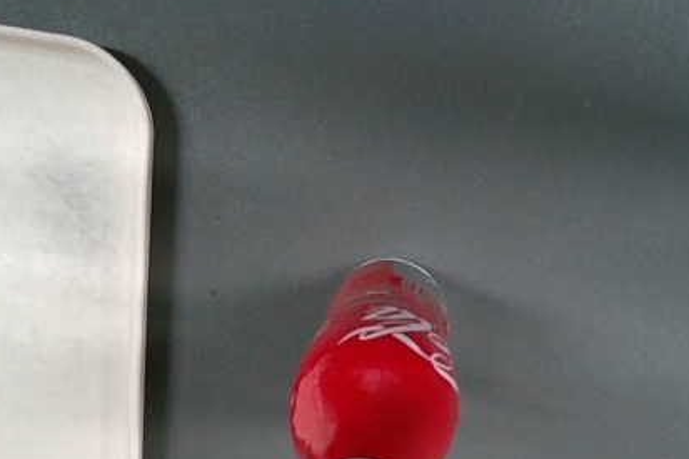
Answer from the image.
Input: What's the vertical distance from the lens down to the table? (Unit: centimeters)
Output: 28.6 centimetres
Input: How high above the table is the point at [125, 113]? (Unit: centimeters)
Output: 0.0 centimetres
